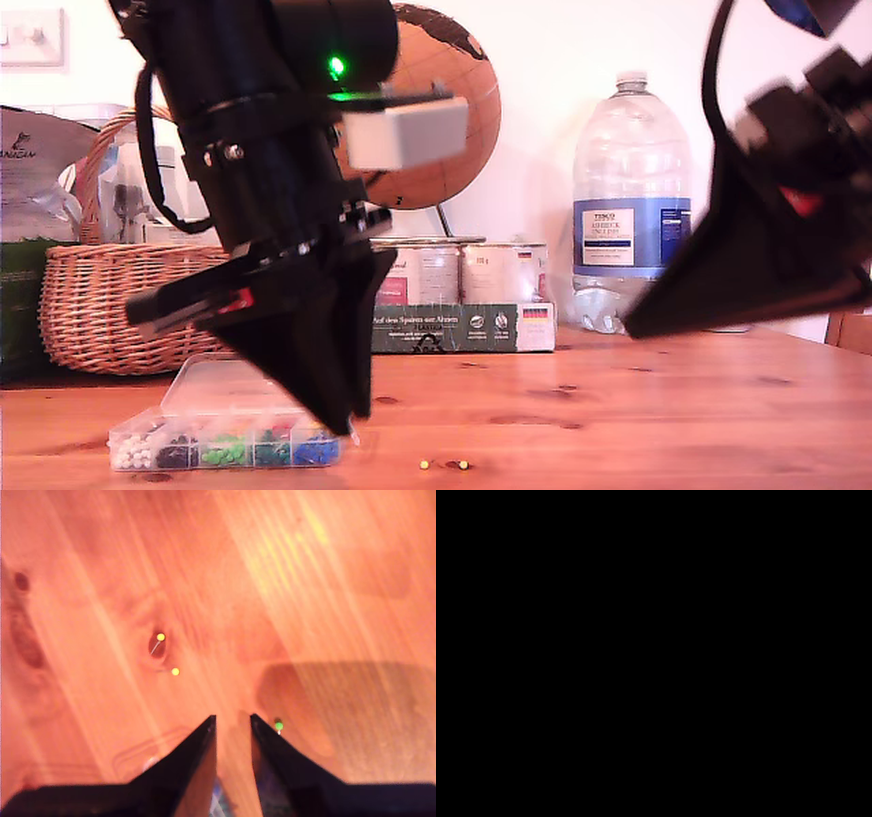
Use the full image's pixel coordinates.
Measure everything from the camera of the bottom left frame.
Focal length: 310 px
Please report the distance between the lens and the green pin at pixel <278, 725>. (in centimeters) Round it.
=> 16 cm.
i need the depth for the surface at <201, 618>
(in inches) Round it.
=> 7 in.
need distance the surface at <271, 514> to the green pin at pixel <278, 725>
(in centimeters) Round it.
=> 11 cm.
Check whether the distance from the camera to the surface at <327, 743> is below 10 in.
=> Yes.
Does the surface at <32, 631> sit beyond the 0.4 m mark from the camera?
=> No.
